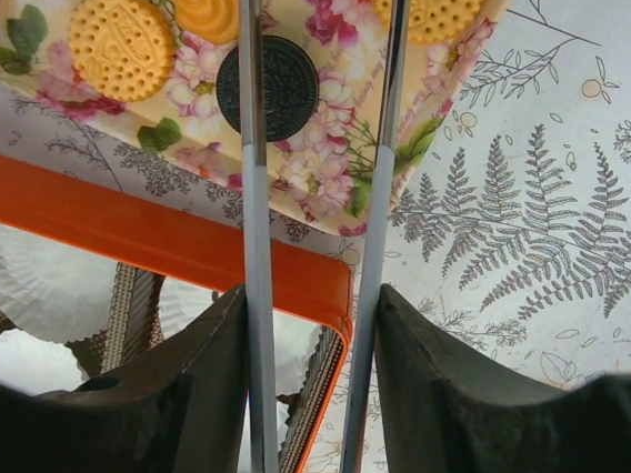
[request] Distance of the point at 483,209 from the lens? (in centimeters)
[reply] approximately 24.3 cm
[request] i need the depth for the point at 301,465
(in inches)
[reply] approximately 9.4 in
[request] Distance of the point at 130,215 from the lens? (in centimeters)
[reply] approximately 23.3 cm
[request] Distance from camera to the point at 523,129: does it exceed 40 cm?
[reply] no
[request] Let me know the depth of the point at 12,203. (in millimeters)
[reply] approximately 210 mm
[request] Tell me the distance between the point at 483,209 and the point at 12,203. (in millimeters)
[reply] approximately 221 mm
